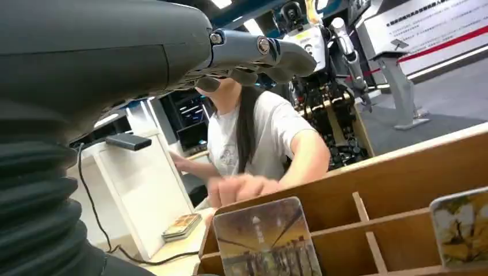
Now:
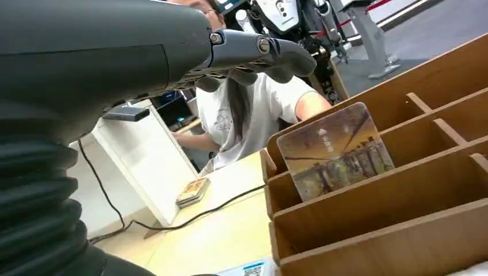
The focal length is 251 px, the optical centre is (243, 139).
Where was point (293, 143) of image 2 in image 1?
[227, 225]
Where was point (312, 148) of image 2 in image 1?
[244, 234]
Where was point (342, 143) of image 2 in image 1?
[273, 236]
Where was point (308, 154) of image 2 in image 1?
[239, 240]
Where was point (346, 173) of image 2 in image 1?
[273, 270]
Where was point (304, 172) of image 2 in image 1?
[233, 258]
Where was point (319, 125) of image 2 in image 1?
[253, 212]
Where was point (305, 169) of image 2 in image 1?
[235, 255]
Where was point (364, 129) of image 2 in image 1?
[296, 226]
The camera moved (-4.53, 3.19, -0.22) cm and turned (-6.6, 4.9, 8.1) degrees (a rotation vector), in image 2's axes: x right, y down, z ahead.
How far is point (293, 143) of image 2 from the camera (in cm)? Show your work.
In image 1: (227, 225)
Lens distortion: small
Corrected for the turn = (227, 225) rotated by (6.6, -4.9, -8.1) degrees = (216, 197)
Parallax in x = 216 - 293 = -77 px
Pixels from centre = 216 - 243 = -27 px
Depth = (focal length * move right - pixels from centre * move ahead) / parallax = (251 * (-4.53) - (-27) * (-0.22)) / (-77) = (-1137.03 - 5.94) / (-77) = -1142.97 / (-77) = 14.8 cm
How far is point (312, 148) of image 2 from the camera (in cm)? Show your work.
In image 1: (244, 234)
Lens distortion: small
Corrected for the turn = (244, 234) rotated by (6.6, -4.9, -8.1) degrees = (234, 203)
Parallax in x = 234 - 312 = -78 px
Pixels from centre = 234 - 243 = -9 px
Depth = (focal length * move right - pixels from centre * move ahead) / parallax = (251 * (-4.53) - (-9) * (-0.22)) / (-78) = (-1137.03 - 1.98) / (-78) = -1139.01 / (-78) = 14.6 cm
